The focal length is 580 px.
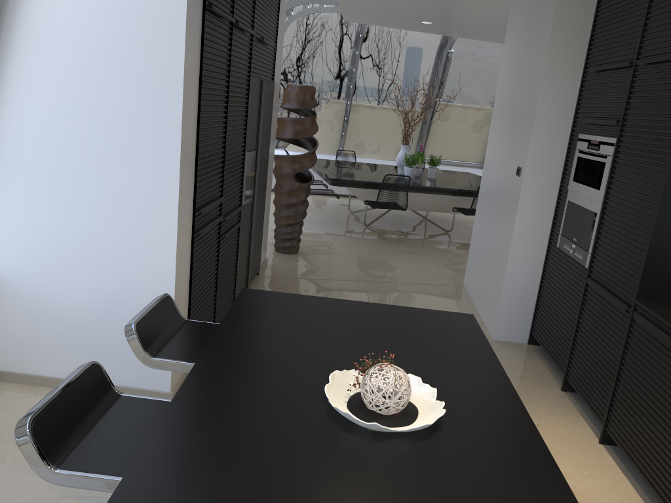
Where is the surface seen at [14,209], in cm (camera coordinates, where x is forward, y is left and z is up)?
(297, 164, 21)

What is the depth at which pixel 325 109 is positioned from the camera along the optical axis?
10669 mm

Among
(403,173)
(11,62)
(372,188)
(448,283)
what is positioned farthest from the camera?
(403,173)

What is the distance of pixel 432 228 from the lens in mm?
8892

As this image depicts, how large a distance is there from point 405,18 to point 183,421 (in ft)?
24.7

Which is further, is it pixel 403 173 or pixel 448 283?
pixel 403 173

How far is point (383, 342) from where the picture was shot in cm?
210

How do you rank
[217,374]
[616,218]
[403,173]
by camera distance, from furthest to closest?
[403,173] > [616,218] > [217,374]

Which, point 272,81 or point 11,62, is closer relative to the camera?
point 11,62

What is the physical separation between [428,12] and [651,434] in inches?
233

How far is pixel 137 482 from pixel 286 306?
46.8 inches

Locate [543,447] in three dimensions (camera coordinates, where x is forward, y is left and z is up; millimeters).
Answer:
(1529, -547, -516)

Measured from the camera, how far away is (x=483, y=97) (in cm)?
1108

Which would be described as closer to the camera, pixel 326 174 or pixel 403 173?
pixel 326 174

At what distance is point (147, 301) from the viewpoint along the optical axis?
10.0ft

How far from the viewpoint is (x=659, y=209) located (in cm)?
291

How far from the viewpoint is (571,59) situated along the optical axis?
13.4ft

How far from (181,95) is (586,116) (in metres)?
2.73

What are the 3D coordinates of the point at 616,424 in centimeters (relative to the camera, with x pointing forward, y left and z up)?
(311, -150, -92)

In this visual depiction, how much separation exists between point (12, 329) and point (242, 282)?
1927mm

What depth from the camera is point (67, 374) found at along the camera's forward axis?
125 inches

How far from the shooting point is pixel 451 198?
811 cm

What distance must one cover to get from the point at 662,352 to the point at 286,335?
186 cm
